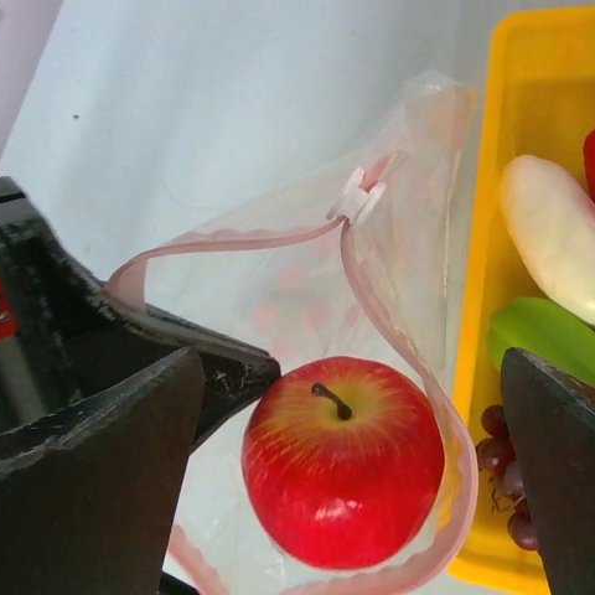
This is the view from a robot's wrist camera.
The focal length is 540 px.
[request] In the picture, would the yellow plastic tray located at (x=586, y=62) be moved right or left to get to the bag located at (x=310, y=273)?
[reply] left
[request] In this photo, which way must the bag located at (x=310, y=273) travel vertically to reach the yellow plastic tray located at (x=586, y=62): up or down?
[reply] up
